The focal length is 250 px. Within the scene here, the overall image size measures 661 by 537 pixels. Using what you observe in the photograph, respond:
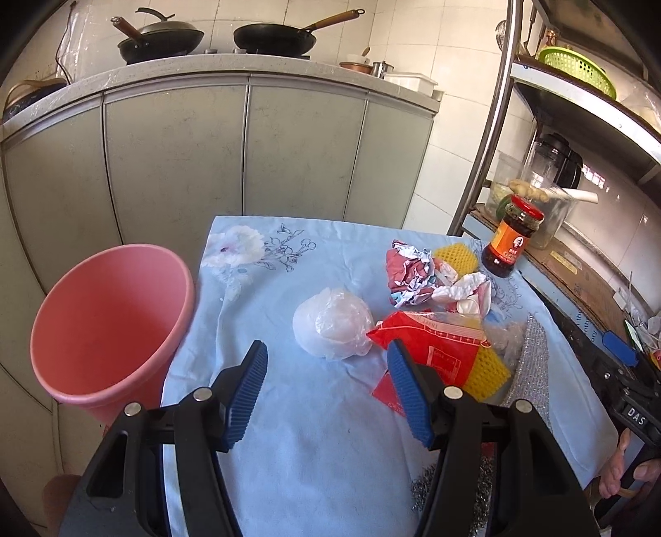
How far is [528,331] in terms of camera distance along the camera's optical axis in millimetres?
210

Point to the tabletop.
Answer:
(256, 298)

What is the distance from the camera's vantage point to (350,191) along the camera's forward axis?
3.000ft

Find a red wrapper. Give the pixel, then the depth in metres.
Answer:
[430,343], 0.167 metres

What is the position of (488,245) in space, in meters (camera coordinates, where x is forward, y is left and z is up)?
(0.380, -0.277, 0.059)

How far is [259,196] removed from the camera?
0.742 meters

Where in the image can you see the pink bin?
(110, 322)

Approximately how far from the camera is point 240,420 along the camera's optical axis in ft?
0.249

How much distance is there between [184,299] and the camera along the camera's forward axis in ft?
0.723

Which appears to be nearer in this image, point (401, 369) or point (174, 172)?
point (401, 369)

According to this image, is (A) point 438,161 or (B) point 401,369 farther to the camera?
(A) point 438,161

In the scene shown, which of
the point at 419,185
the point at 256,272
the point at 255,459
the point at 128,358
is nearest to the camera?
the point at 255,459

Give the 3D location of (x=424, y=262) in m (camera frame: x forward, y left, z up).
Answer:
(0.234, -0.092, 0.017)

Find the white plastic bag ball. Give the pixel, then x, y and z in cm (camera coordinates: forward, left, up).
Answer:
(333, 324), at (18.2, -0.3, -3.2)

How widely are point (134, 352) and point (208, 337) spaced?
0.247 m

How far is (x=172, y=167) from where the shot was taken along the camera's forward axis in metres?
0.537

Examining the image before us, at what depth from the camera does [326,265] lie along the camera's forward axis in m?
0.308

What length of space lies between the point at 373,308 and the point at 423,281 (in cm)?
6.0

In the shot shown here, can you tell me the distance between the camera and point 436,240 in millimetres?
391

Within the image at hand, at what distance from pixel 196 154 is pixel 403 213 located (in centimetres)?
93.2

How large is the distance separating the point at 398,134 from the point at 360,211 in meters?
0.356
